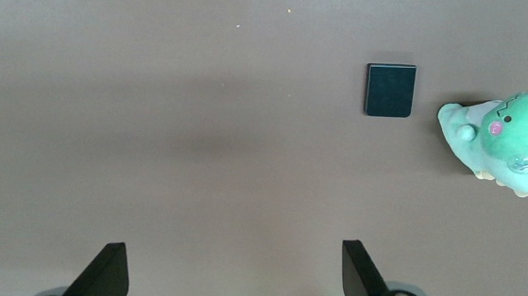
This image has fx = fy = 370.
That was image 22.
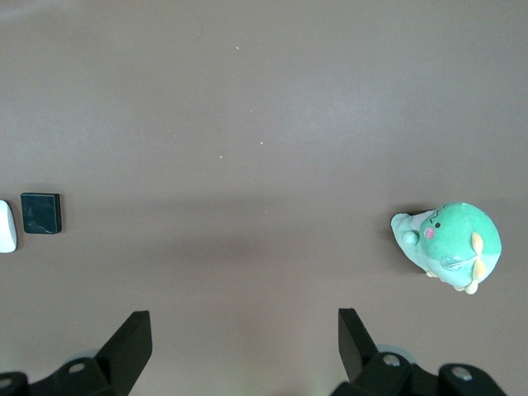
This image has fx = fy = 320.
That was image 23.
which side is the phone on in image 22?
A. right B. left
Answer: A
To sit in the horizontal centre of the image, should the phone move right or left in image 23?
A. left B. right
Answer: B
